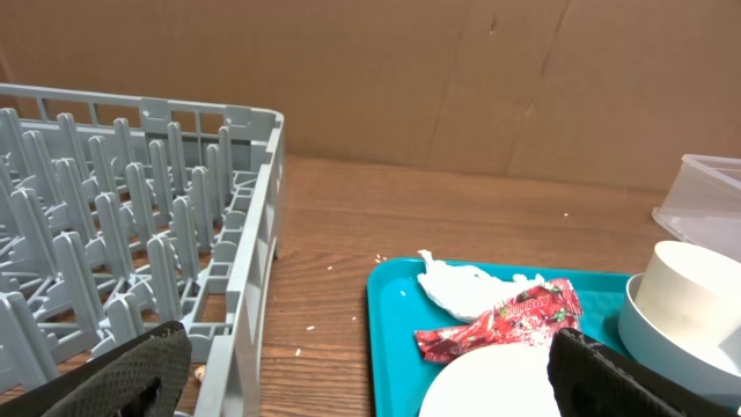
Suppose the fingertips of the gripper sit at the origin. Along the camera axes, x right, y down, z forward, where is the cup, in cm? [24.5, 3.4, 19.1]
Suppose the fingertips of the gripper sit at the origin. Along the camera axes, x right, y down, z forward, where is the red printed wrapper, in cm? [13.4, 5.2, 21.2]
